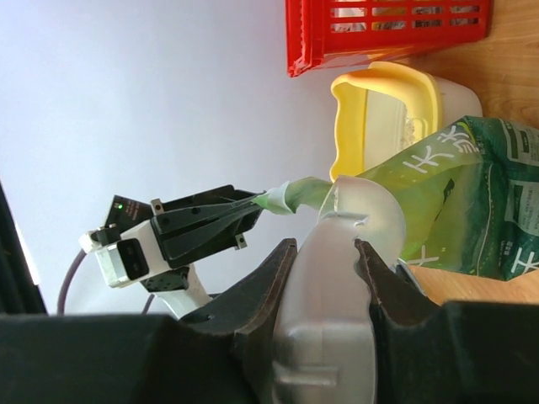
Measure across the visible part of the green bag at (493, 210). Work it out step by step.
Real span ≈ 13.6 cm
Opposite edges: (482, 276), (509, 122)
Span in the image = √((509 − 482)² + (276 − 122)²) = 156 px
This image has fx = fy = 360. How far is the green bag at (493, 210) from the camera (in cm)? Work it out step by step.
Distance = focal length × real span ÷ span in the image = 360 × 13.6 ÷ 156 = 31.4 cm
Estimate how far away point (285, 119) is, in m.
0.90
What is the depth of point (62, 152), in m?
0.85
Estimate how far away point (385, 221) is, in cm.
17.8
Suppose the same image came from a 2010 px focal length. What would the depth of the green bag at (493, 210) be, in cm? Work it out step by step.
Distance = focal length × real span ÷ span in the image = 2010 × 13.6 ÷ 156 = 175.2 cm
